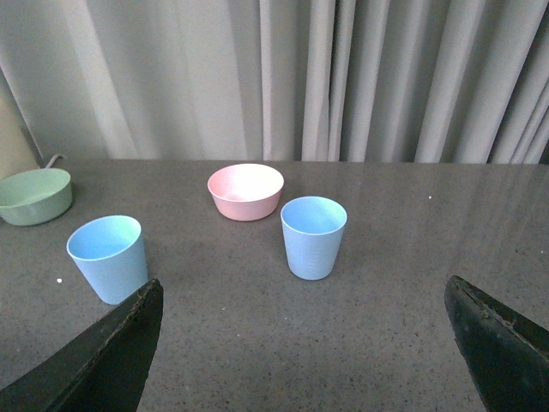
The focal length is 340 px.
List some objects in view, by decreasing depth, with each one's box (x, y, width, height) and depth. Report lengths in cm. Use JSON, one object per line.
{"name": "pink bowl", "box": [208, 164, 76, 57], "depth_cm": 59.2}
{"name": "green bowl", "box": [0, 168, 72, 58], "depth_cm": 58.5}
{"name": "light blue cup", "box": [281, 197, 66, 83], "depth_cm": 44.2}
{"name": "light blue cup", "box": [67, 215, 81, 90], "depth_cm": 40.9}

